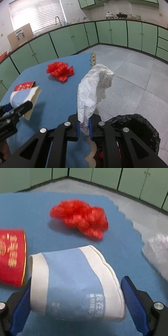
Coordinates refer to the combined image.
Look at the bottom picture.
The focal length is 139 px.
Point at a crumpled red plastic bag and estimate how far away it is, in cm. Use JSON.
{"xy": [81, 219], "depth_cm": 23.8}
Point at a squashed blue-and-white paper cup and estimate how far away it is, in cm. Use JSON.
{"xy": [72, 283], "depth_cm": 9.8}
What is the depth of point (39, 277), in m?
0.093
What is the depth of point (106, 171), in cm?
187.4
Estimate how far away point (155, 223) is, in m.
1.455
